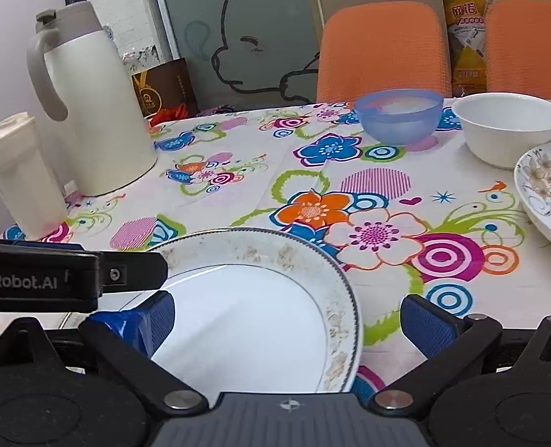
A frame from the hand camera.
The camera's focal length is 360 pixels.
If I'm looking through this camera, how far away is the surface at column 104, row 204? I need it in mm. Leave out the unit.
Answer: 420
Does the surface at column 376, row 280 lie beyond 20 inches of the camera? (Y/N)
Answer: N
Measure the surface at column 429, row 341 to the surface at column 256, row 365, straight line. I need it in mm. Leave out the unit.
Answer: 89
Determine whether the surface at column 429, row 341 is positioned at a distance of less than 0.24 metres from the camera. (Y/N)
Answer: Y
